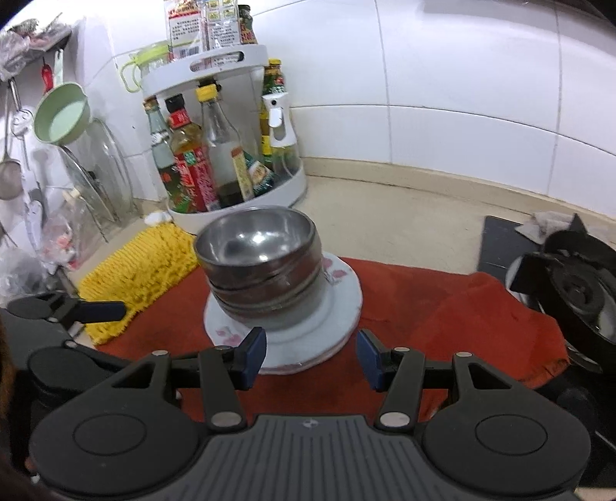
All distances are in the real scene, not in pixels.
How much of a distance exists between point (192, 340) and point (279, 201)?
0.282m

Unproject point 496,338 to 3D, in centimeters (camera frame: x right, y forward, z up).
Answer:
(18.4, 23.5, -7.0)

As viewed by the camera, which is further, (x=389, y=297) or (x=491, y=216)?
(x=491, y=216)

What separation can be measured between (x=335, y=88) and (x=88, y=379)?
0.598 meters

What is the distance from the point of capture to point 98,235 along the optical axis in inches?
22.56

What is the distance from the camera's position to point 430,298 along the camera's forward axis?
313mm

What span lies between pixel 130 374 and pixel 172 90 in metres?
0.496

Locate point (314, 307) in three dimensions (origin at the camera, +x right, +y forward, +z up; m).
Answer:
(0.004, 0.285, -0.040)

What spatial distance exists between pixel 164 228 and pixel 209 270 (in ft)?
1.188

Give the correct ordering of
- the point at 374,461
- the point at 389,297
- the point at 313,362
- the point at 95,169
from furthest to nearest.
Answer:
the point at 95,169
the point at 389,297
the point at 313,362
the point at 374,461

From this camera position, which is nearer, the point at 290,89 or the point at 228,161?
the point at 228,161

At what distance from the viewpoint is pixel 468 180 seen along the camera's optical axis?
0.463 meters

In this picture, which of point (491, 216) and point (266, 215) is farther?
point (491, 216)

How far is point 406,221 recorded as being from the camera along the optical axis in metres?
0.454

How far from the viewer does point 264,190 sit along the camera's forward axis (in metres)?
0.502

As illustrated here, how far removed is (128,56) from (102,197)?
32.7 centimetres

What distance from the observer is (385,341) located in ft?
0.919

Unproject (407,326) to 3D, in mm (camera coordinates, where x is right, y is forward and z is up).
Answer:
(103, 289, -63)

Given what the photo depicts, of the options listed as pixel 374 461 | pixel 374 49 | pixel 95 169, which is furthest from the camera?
pixel 95 169

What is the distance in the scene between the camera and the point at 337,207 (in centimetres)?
52.0

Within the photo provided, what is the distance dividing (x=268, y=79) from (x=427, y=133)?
33.0 cm

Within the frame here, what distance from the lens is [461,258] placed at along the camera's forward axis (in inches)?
14.45

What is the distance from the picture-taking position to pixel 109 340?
33.2cm
